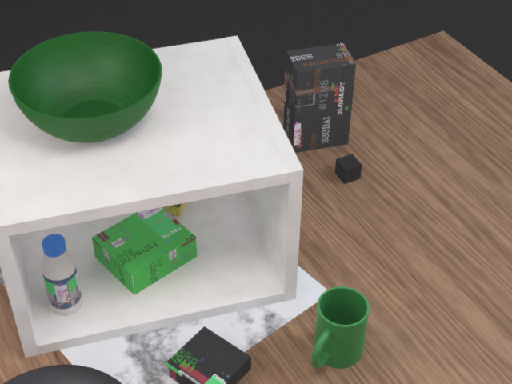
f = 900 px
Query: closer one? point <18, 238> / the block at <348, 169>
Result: Closer: point <18, 238>
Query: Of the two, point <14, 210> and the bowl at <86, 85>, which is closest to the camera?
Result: I'd say point <14, 210>.
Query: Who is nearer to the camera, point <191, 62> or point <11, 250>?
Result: Point <11, 250> is in front.
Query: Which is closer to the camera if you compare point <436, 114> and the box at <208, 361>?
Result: The box at <208, 361>, I think.
